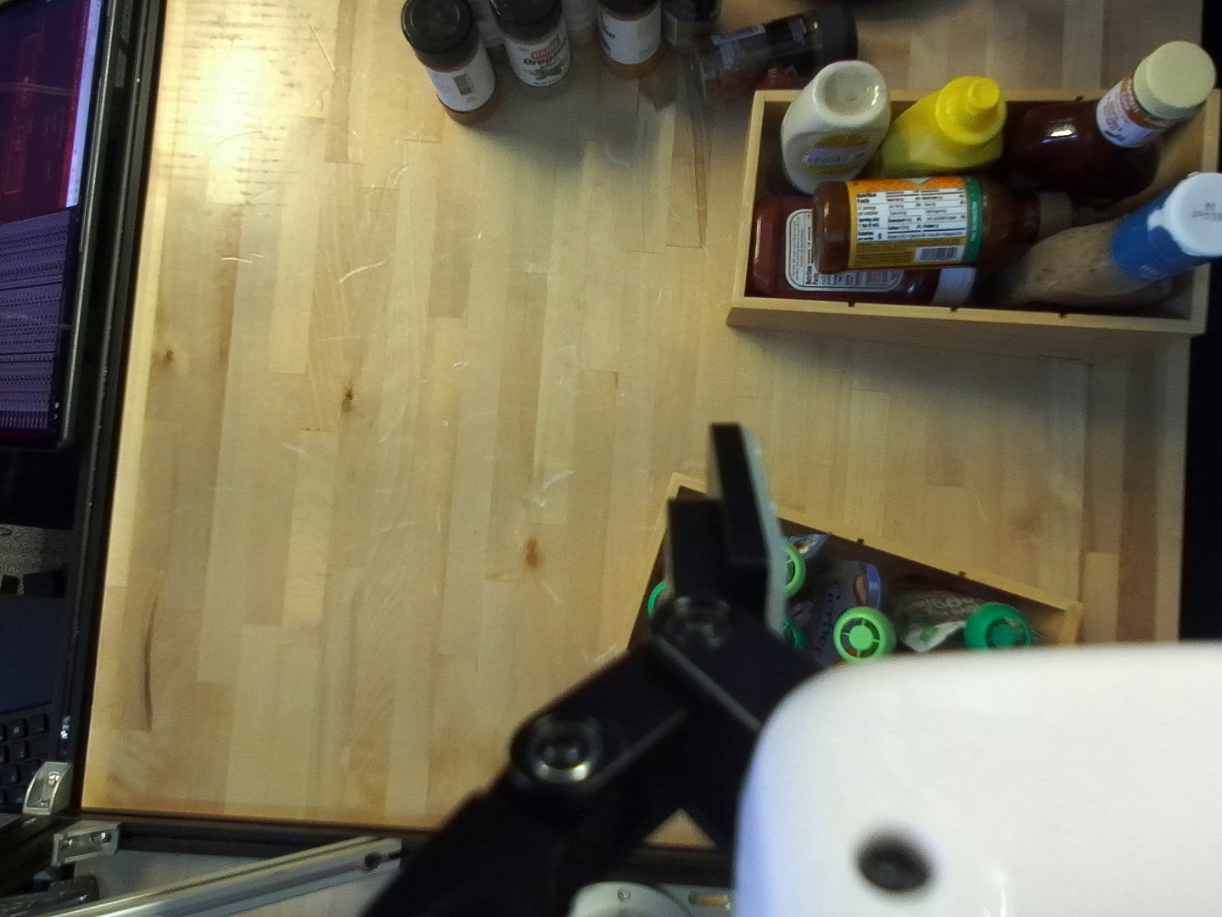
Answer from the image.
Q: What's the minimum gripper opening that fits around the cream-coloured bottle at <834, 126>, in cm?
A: 6cm
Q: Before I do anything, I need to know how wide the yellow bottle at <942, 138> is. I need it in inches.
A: 2in
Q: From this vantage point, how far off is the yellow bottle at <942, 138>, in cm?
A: 51cm
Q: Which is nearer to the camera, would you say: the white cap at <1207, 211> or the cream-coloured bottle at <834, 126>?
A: the white cap
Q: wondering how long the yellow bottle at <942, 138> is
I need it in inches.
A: 3in
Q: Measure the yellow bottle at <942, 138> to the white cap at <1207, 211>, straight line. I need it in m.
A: 0.14m
